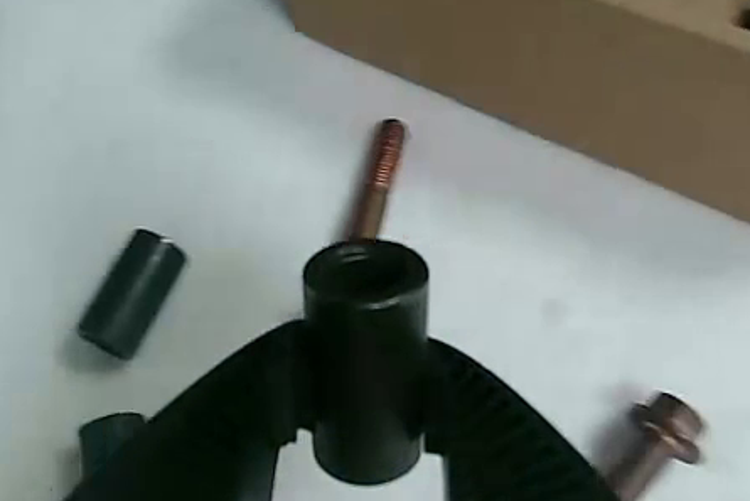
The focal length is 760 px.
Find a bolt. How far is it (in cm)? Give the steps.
Location: (669, 425)
Opposite edges: (630, 413), (665, 467)
Size in pixels = √((665 − 630)² + (467 − 413)²) = 64 px
True size ≈ 1.6 cm
Distance from the camera = focal length × true size ÷ size in pixels = 760 × 1.6 ÷ 64 = 19.0 cm
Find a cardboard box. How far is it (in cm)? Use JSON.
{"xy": [568, 16], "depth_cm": 19.7}
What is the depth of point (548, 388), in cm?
21.0
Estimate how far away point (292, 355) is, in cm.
12.2
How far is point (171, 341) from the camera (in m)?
0.22
